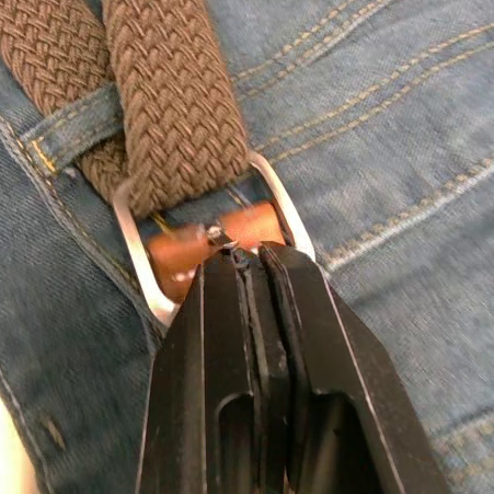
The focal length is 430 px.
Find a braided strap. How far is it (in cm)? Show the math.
Location: (183, 126)
Opposite edges: (122, 98), (230, 82)
Span in the image = √((230 − 122)² + (98 − 82)²) = 109 px
Physical span ≈ 3.0 cm
Depth = focal length × physical span / span in the image = 430 × 3.0 / 109 = 11.8 cm
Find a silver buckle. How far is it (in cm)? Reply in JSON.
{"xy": [164, 309], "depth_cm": 9.9}
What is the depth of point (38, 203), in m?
0.120
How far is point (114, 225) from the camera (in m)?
0.114
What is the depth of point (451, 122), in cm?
13.2
